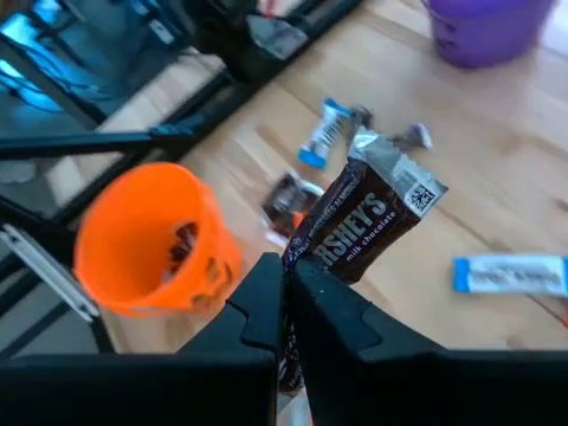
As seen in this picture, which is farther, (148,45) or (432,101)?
(148,45)

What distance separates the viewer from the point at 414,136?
0.42 metres

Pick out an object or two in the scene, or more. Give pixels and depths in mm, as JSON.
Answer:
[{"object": "orange cup", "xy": [148, 241], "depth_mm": 438}]

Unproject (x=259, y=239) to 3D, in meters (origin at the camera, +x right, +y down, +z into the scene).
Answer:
(-0.029, 0.030, 0.443)

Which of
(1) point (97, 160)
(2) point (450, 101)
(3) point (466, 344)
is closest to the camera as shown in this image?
(3) point (466, 344)

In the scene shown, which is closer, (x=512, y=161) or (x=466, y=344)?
(x=466, y=344)

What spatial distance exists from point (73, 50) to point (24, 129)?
0.55 meters

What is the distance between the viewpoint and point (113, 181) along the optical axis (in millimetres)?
549

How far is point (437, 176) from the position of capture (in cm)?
40.8

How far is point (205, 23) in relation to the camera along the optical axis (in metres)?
0.44

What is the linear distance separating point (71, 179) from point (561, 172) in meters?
0.65

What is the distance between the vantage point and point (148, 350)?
429 mm

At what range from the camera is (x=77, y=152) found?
0.43m

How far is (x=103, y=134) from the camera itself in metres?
0.46

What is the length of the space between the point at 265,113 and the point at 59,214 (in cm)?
32.9

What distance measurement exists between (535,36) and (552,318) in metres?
0.29

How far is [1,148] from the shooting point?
0.38 m

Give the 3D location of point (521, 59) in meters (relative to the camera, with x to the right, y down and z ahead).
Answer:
(0.258, -0.167, 0.434)
